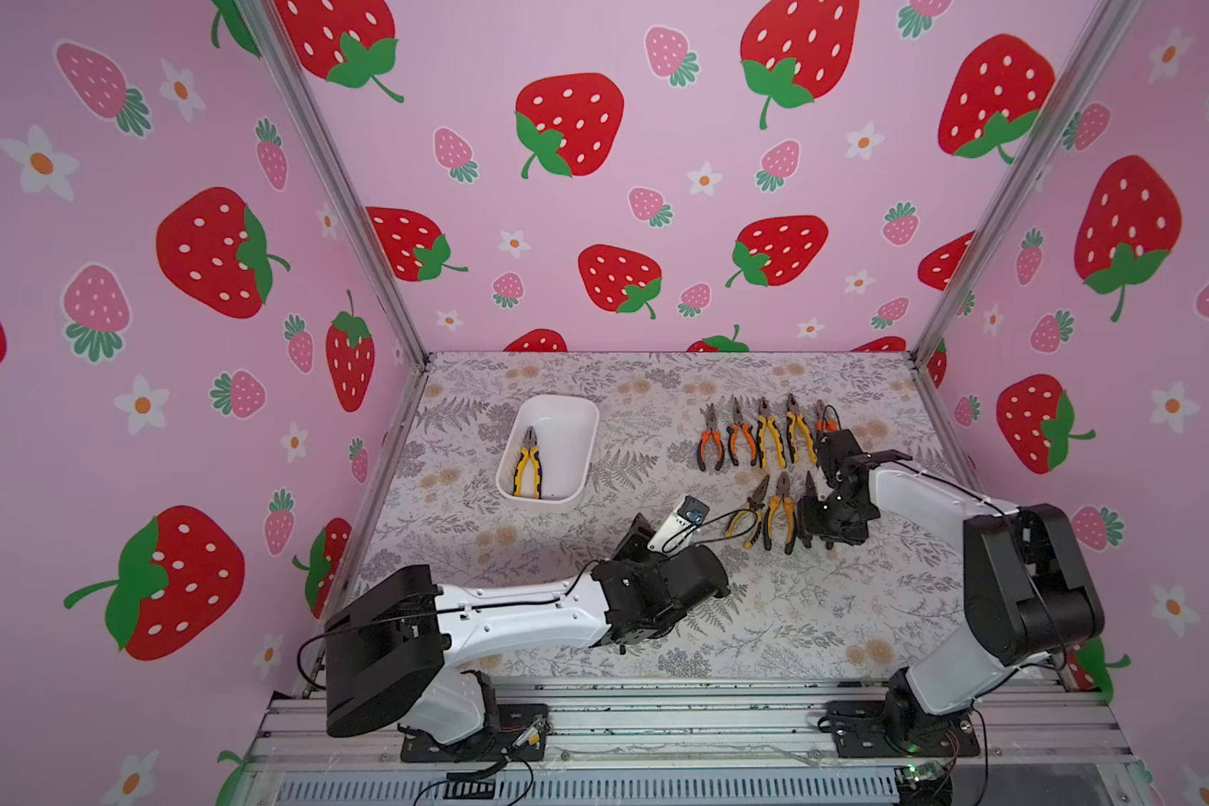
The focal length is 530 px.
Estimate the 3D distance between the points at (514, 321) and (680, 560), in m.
0.762
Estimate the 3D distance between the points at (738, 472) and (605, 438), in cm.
27.8
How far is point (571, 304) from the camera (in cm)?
115.9
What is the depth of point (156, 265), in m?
0.601
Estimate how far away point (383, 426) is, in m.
1.152
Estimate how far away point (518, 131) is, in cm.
89.2
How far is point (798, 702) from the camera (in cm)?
78.9
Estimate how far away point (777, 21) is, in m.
0.769
